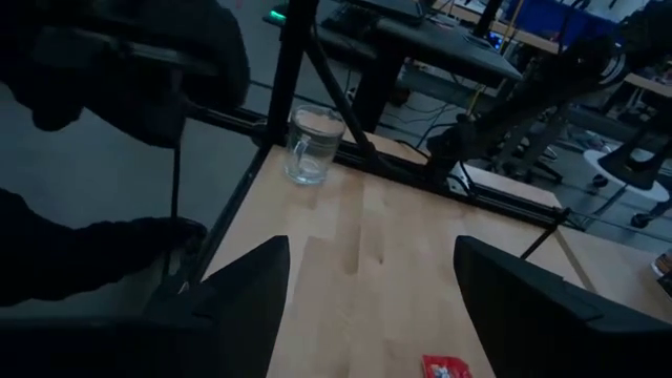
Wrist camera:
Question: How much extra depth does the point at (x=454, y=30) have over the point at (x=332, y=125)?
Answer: around 60.6 centimeters

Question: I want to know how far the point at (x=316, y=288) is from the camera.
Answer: around 47.9 centimeters

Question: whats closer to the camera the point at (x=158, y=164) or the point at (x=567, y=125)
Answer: the point at (x=158, y=164)

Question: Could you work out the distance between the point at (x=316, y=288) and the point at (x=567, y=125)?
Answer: around 255.9 centimeters

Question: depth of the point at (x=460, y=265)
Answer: around 10.2 centimeters

